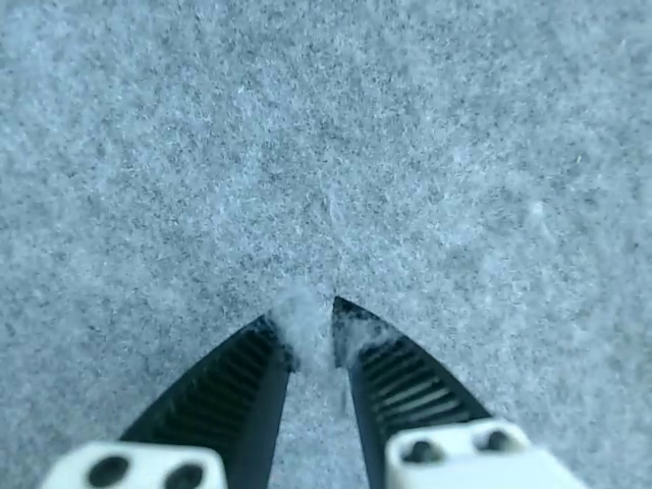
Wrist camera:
[INFO] the point at 310,254 depth (from camera): 15cm
[INFO] camera range to the point at 581,387: 16cm
[INFO] camera depth of the point at 15,25: 14cm
[INFO] point-to-point distance the point at 15,25–the point at 310,254: 11cm
